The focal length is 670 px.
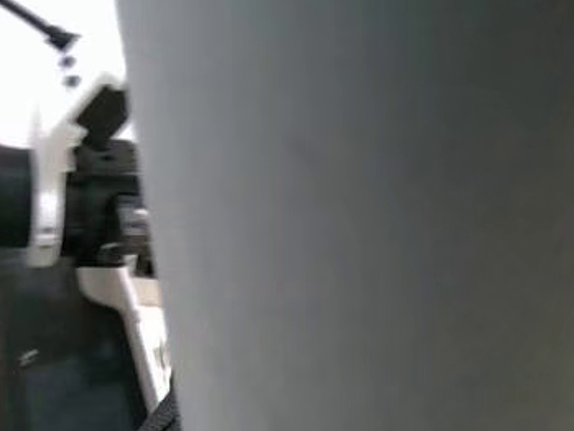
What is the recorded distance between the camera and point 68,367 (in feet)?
1.138

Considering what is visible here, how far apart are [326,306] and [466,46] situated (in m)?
0.021

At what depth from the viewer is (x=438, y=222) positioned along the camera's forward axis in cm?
4.4

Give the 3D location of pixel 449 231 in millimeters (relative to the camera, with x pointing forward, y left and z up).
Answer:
(44, -11, -1)

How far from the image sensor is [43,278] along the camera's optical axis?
408 millimetres

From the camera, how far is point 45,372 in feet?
1.122

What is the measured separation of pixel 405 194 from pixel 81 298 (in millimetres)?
377

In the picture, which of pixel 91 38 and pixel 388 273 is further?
pixel 91 38

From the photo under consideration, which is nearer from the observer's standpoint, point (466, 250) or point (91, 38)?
point (466, 250)

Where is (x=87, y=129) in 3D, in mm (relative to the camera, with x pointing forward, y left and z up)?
(312, 90, 39)

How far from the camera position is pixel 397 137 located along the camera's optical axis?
43mm

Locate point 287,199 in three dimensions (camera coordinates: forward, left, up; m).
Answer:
(0.048, 0.000, 0.001)

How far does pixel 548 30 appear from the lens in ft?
0.128

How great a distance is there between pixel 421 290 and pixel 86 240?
11.47 inches

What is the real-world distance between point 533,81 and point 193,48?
2.3 centimetres

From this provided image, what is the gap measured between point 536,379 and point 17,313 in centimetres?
37.4

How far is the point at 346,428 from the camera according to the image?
0.052 meters

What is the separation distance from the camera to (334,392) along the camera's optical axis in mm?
51

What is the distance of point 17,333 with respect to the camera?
0.364 m

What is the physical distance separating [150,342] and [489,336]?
12.32 inches

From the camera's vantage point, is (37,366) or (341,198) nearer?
(341,198)
